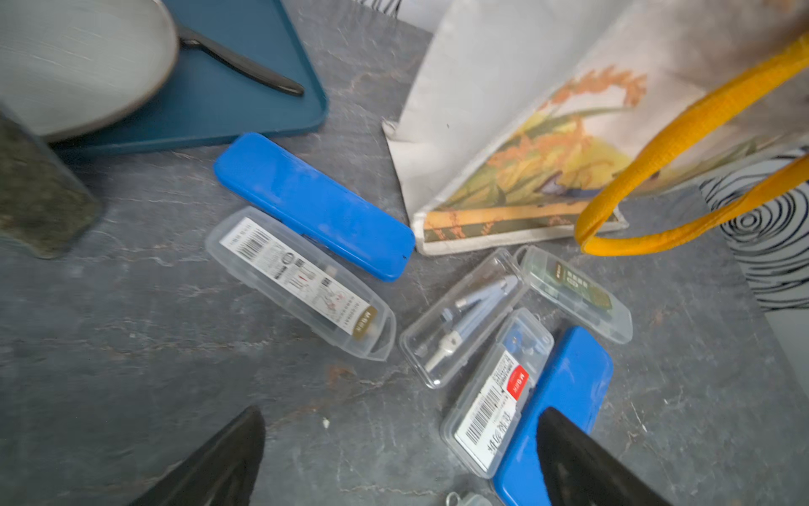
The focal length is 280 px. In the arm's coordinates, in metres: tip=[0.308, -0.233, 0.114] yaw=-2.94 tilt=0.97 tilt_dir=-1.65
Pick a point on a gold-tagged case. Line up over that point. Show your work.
Gold-tagged case: pixel (301, 285)
Where the gripper would land: (341, 408)
Error right in the image ≈ -0.037 m
Error up in the image ≈ 0.071 m
Image right, in the arm's axes = (cos(yaw), sin(yaw)) = (cos(-2.94), sin(-2.94)) = (-0.980, -0.200)
Image up, in the arm's axes = (-sin(yaw), cos(yaw)) = (0.200, -0.980)
Move = error right × image right + error up × image up = -0.037 × (-0.980, -0.200) + 0.071 × (0.200, -0.980) = (0.050, -0.062) m
Target = tip + move = (0.308, -0.233) + (0.050, -0.062) = (0.358, -0.295) m
Length of the move = √(0.050² + (-0.062)²) = 0.080 m
Lined up already (within 0.02 m)? 0.080 ≥ 0.02, so no
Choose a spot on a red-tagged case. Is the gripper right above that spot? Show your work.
Red-tagged case: pixel (496, 395)
Where the gripper would land: (341, 408)
Error right in the image ≈ 0.111 m
Error up in the image ≈ 0.007 m
Image right, in the arm's axes = (cos(yaw), sin(yaw)) = (cos(-2.94), sin(-2.94)) = (-0.980, -0.200)
Image up, in the arm's axes = (-sin(yaw), cos(yaw)) = (0.200, -0.980)
Move = error right × image right + error up × image up = 0.111 × (-0.980, -0.200) + 0.007 × (0.200, -0.980) = (-0.107, -0.029) m
Target = tip + move = (0.308, -0.233) + (-0.107, -0.029) = (0.201, -0.262) m
Length of the move = √((-0.107)² + (-0.029)²) = 0.111 m
Lined up (within 0.02 m)? 0.111 ≥ 0.02, so no
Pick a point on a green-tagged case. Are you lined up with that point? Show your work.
Green-tagged case: pixel (572, 294)
Where the gripper would land: (341, 408)
Error right in the image ≈ 0.216 m
Error up in the image ≈ 0.091 m
Image right, in the arm's axes = (cos(yaw), sin(yaw)) = (cos(-2.94), sin(-2.94)) = (-0.980, -0.200)
Image up, in the arm's axes = (-sin(yaw), cos(yaw)) = (0.200, -0.980)
Move = error right × image right + error up × image up = 0.216 × (-0.980, -0.200) + 0.091 × (0.200, -0.980) = (-0.193, -0.132) m
Target = tip + move = (0.308, -0.233) + (-0.193, -0.132) = (0.115, -0.365) m
Length of the move = √((-0.193)² + (-0.132)²) = 0.234 m
Lined up (within 0.02 m)? 0.234 ≥ 0.02, so no
